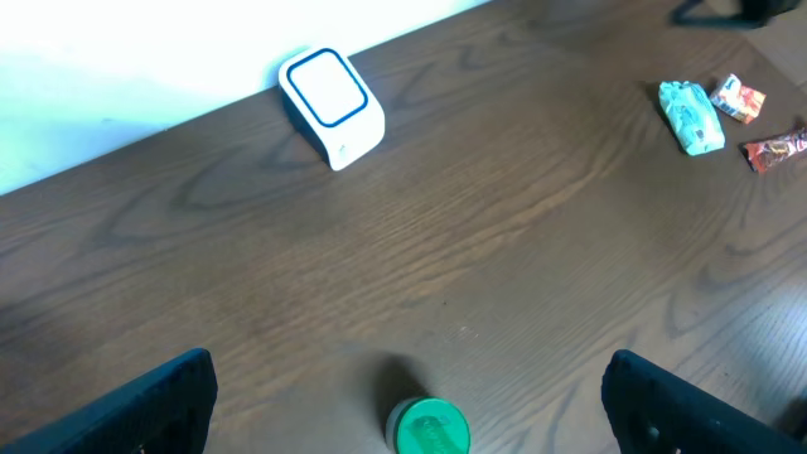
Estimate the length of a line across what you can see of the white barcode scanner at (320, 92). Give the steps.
True size ≈ 13.7 cm
Endpoints: (295, 56), (363, 153)
Apparent size = √((363 − 295)² + (153 − 56)²) = 118 px
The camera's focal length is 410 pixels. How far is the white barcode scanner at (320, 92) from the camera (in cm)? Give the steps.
Distance = focal length × true size / apparent size = 410 × 13.7 / 118 = 47.6 cm
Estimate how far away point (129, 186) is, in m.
0.48
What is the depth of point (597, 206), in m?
0.57
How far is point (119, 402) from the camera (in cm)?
7.0
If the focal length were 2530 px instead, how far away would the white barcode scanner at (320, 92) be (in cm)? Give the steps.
Distance = focal length × true size / apparent size = 2530 × 13.7 / 118 = 293.7 cm
